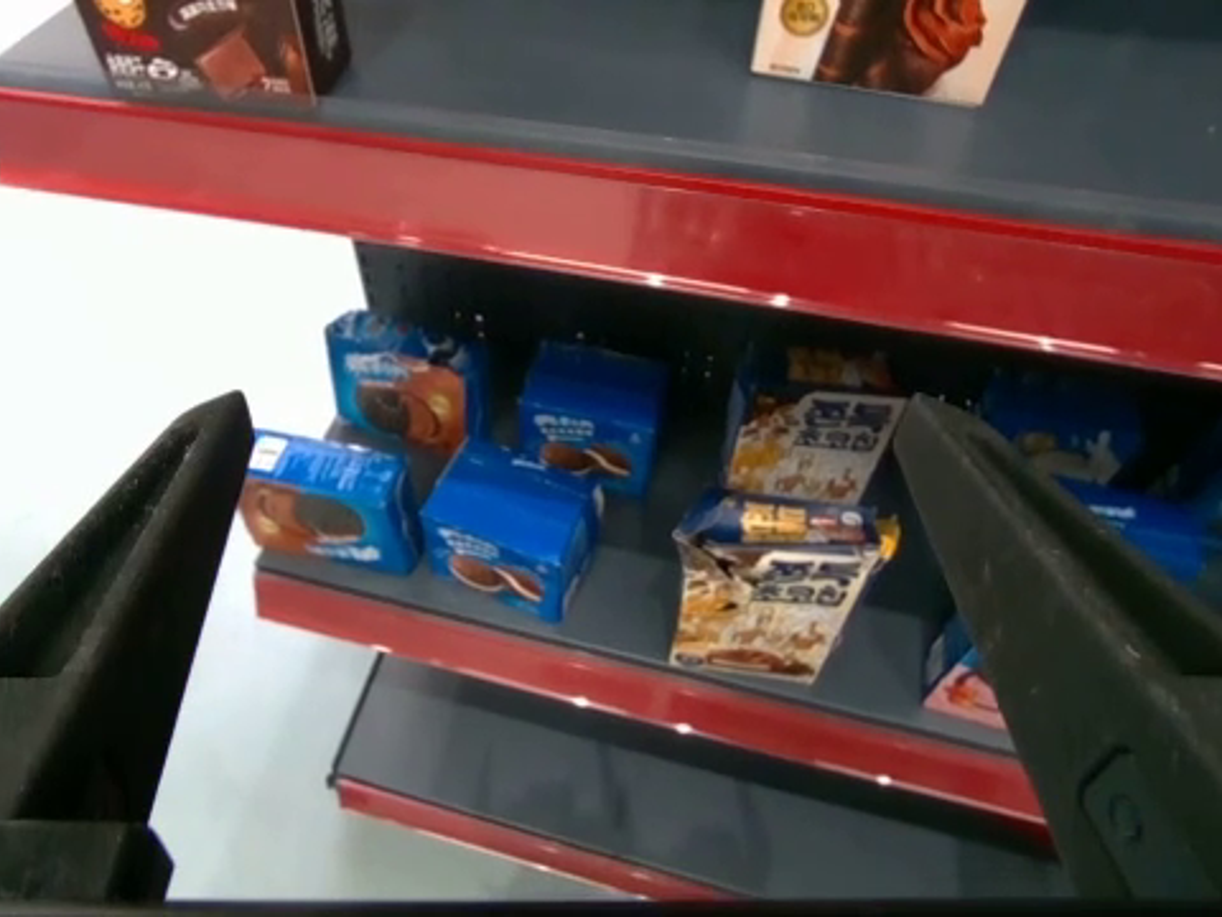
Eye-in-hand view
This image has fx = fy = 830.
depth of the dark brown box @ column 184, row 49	12.1 in
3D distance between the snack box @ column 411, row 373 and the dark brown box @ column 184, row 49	15.0 in
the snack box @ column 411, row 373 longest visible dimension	5.5 in
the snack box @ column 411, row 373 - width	3.8 in
